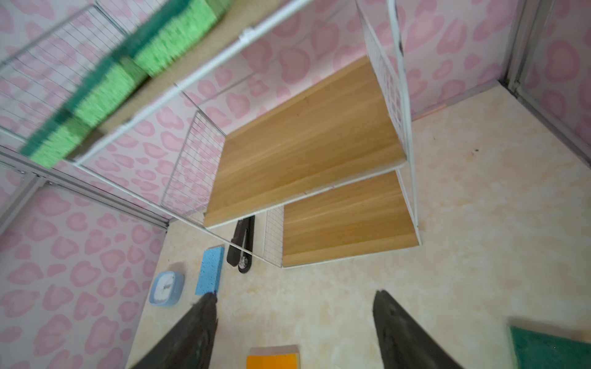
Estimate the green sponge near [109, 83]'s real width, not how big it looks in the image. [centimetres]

It measures about 2.9 centimetres.

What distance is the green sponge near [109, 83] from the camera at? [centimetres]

That's 13.5 centimetres.

